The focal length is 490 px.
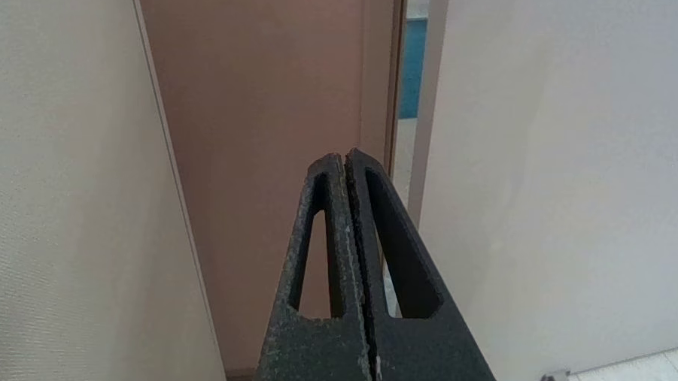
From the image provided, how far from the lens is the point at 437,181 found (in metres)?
0.652

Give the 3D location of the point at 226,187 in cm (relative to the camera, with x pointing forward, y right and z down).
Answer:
(74.4, -17.5, -0.5)

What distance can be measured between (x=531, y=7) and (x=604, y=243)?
1.398 ft

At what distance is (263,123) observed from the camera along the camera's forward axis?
0.697 metres

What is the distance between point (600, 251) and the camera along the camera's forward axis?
0.804 metres

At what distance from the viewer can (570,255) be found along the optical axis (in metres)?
0.795

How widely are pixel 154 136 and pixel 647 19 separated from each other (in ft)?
1.867

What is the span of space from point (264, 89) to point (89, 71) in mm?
354

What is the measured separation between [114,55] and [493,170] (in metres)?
0.480

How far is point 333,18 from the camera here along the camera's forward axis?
0.638 m

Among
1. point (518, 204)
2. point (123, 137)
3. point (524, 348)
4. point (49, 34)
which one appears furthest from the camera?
point (524, 348)

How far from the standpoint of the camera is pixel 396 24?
2.024ft

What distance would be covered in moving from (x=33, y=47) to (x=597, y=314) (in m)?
0.924

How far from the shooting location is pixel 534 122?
2.078 ft

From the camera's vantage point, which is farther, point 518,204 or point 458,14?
point 518,204

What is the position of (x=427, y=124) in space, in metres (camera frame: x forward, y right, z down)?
(0.613, 0.107, -0.081)

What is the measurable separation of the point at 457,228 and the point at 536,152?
14.5 cm

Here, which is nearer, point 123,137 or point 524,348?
point 123,137

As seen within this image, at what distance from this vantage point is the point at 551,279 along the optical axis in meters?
0.822

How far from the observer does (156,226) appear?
1.563 ft

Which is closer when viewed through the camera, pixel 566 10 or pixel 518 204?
pixel 566 10

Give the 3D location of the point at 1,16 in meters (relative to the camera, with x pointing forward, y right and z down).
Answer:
(0.219, -0.161, -0.083)

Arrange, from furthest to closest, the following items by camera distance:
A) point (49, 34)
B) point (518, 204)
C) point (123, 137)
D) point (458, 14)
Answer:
point (518, 204)
point (458, 14)
point (123, 137)
point (49, 34)
